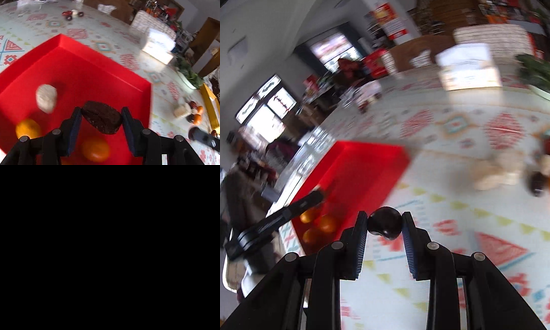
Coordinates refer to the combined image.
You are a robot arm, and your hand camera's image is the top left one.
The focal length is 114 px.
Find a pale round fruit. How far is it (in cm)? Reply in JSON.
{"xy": [46, 98], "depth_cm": 13.0}
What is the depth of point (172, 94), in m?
0.308
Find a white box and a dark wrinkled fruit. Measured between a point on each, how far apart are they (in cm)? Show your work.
White box: pixel (157, 46), depth ~ 39.5 cm
Dark wrinkled fruit: pixel (102, 118), depth ~ 10.4 cm
Gap across the image ~ 27.7 cm
Depth gap = 39.5 - 10.4 = 29.1 cm
Total distance = sqrt(gap across the image**2 + depth gap**2) = sqrt(27.7**2 + 29.1**2) = 40.2 cm
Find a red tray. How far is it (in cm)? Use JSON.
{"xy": [72, 51], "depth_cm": 24.8}
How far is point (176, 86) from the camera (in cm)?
36.1
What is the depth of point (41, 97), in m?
0.128
